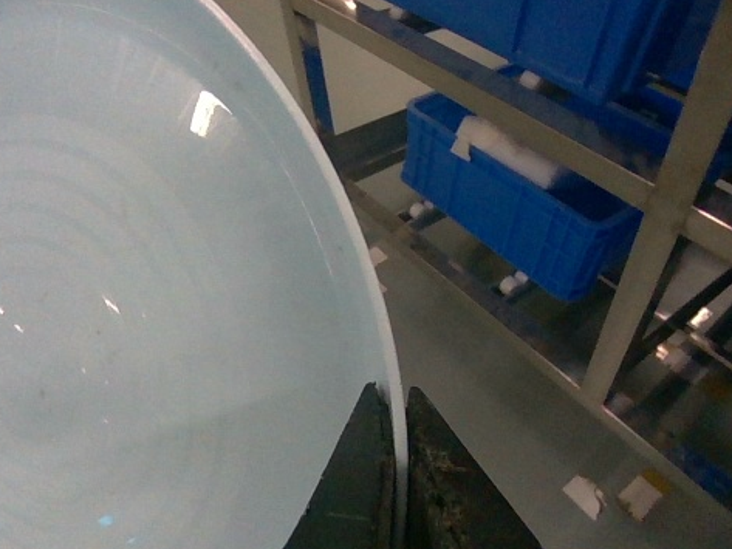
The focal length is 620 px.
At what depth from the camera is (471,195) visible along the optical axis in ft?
3.498

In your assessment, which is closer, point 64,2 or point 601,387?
point 64,2

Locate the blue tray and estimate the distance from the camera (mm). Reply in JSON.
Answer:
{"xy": [525, 212], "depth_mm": 985}

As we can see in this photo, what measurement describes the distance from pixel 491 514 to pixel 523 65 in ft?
2.331

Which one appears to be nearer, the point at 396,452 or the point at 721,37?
the point at 396,452

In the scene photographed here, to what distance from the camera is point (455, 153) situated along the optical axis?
1.034 meters

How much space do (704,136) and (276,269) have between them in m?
0.519

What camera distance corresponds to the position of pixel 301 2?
35.91 inches

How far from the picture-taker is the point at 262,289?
11.0 centimetres

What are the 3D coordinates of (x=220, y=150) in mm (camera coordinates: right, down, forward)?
(-26, -22, 108)

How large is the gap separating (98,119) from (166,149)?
18 mm

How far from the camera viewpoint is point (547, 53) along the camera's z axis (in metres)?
0.677

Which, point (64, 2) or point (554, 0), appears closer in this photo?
point (64, 2)

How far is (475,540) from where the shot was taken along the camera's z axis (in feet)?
0.225

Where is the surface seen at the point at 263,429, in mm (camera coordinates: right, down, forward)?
(-19, 29, 114)

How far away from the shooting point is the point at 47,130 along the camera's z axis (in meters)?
0.125

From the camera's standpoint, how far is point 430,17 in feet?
2.590

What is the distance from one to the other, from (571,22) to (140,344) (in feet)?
2.090
